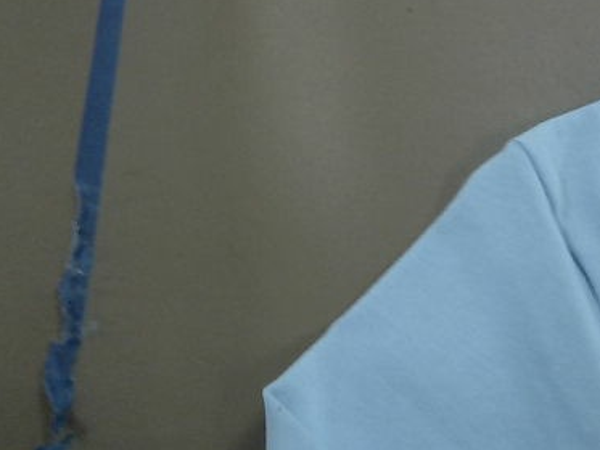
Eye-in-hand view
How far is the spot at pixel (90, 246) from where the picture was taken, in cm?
Approximately 26.0 cm.
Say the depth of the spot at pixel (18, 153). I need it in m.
Approximately 0.276 m.
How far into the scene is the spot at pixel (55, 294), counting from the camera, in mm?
Approximately 252 mm.
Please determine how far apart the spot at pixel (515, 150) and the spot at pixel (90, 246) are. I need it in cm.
Approximately 15.5 cm.
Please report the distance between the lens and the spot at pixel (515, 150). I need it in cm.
Approximately 27.1 cm.
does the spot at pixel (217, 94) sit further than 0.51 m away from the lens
No.
